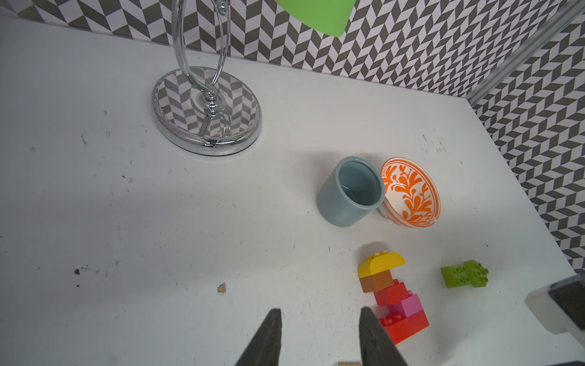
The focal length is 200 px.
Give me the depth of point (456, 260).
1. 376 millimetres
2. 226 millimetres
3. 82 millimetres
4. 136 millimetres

1

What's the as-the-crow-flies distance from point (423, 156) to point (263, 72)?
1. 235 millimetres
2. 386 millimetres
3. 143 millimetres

2

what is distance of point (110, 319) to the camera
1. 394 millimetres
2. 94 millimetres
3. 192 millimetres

3

